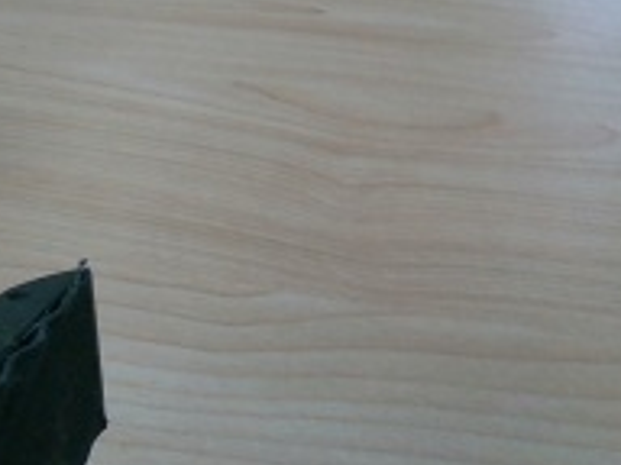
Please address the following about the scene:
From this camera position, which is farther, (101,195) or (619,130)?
(619,130)

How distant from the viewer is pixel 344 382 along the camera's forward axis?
0.602 ft

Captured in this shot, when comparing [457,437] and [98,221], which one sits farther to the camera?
[98,221]

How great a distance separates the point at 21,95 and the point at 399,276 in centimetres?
15.5

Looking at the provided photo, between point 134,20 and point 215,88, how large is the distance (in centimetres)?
5.8

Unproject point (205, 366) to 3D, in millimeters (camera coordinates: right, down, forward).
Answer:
(-28, 36, 185)

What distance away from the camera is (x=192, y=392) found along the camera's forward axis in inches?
7.09

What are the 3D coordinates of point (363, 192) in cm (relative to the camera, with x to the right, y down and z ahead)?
(1.8, -1.3, 23.1)

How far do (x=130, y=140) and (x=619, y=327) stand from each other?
168mm

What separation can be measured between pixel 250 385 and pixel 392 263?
58 millimetres

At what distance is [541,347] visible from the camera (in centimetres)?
19.2

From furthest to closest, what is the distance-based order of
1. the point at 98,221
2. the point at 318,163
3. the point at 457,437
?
the point at 318,163 → the point at 98,221 → the point at 457,437

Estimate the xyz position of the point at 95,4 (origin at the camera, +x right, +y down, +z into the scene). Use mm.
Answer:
(-91, -96, 301)

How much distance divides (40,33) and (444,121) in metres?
0.165

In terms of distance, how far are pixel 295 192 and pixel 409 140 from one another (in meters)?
0.048

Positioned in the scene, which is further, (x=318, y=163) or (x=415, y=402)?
(x=318, y=163)

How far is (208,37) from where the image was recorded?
0.287 m

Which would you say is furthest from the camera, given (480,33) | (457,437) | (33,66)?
(480,33)

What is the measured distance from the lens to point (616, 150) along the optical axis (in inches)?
9.81

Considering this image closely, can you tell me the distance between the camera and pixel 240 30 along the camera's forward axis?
11.48 inches

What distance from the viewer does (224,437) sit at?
0.172 metres

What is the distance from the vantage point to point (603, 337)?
19.5 centimetres

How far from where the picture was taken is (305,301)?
0.201 m
